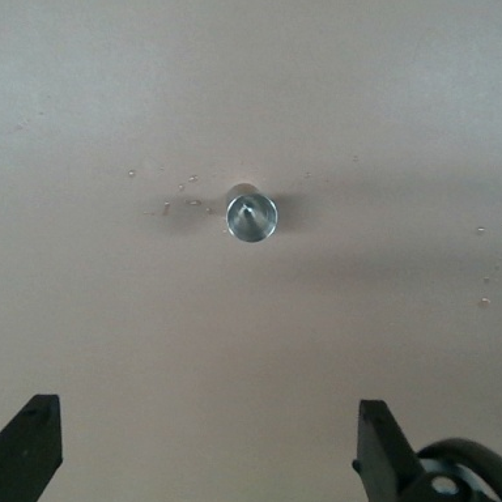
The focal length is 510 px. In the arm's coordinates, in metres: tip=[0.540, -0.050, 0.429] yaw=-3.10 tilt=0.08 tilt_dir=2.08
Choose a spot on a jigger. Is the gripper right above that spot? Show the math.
Jigger: at (250, 216)
Going straight down, the gripper lands at: (218, 226)
Error right in the picture ≈ 0.031 m
Error up in the picture ≈ 0.025 m
Picture right, in the arm's axes = (cos(yaw), sin(yaw)) = (cos(-3.10), sin(-3.10)) = (-0.999, -0.042)
Picture up, in the arm's axes = (-sin(yaw), cos(yaw)) = (0.042, -0.999)
Move = error right * picture right + error up * picture up = 0.031 * (-0.999, -0.042) + 0.025 * (0.042, -0.999) = (-0.030, -0.026) m
Target = tip + move = (0.540, -0.050) + (-0.030, -0.026) = (0.510, -0.076) m
Distance to move = sqrt((-0.030)^2 + (-0.026)^2) = 0.040 m
Lined up (within 0.02 m)? 0.040 >= 0.02, so no
